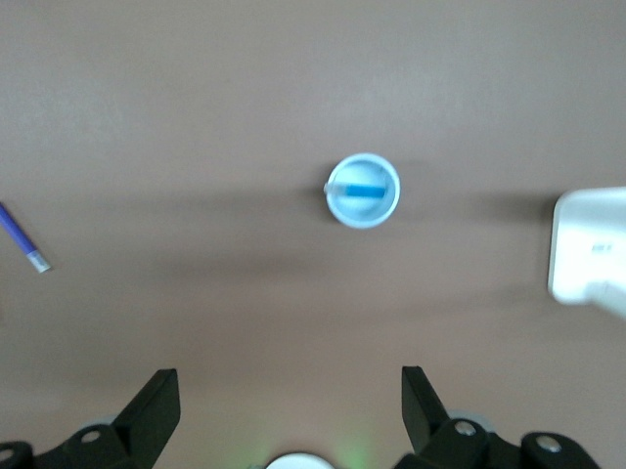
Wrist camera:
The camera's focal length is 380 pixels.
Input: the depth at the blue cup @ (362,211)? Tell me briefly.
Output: Roughly 552 millimeters from the viewpoint.
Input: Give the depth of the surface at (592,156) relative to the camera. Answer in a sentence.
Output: The surface at (592,156) sits about 535 millimeters away.
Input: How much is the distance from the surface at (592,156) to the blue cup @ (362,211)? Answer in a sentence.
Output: My estimate is 336 millimeters.
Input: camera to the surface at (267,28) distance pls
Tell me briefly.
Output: 515 millimeters or so.
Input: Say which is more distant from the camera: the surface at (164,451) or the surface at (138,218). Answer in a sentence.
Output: I'd go with the surface at (164,451).
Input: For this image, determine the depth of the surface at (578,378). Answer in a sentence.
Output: It's 619 millimeters away.
